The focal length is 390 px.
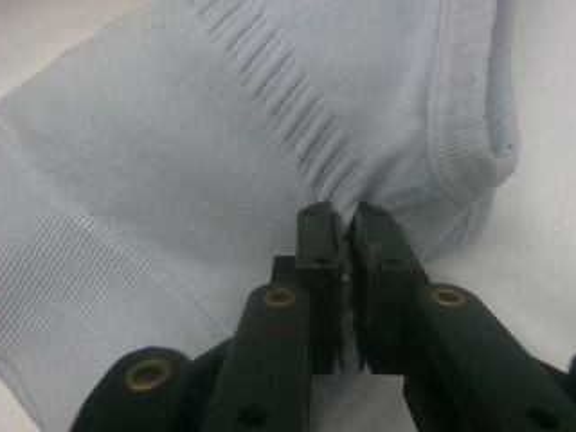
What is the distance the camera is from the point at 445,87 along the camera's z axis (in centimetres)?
9.5

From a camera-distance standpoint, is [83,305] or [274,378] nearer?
[274,378]

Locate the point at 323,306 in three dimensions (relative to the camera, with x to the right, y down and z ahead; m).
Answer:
(0.007, 0.018, 0.078)

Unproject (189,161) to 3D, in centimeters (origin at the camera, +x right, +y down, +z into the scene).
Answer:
(-2.9, -1.7, 11.9)

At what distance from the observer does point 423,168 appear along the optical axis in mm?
97

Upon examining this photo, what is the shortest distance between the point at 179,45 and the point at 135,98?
0.069ft

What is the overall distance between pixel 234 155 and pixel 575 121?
0.432 feet

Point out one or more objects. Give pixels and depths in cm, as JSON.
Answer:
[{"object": "garment", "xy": [193, 180], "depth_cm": 11.9}]

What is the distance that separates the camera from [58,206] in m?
0.12

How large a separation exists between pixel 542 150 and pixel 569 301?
5.7 cm

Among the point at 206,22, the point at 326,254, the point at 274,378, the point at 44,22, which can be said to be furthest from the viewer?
the point at 44,22

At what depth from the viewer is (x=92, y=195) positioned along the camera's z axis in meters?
0.12

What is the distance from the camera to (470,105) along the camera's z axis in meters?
0.09

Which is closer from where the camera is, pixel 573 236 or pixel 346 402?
pixel 346 402

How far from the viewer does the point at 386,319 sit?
77 mm

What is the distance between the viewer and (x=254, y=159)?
118 mm

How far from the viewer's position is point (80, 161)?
0.12 meters

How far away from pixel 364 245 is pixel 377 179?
27 mm
